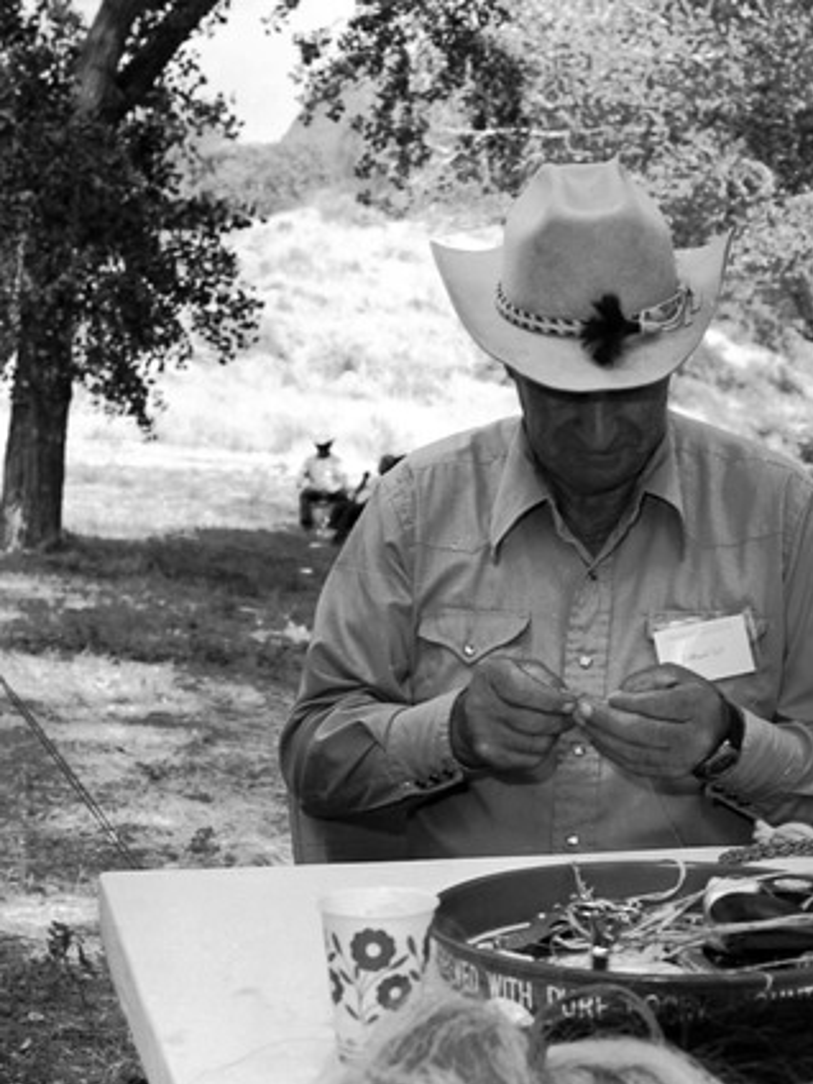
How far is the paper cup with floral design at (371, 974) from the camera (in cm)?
173.0
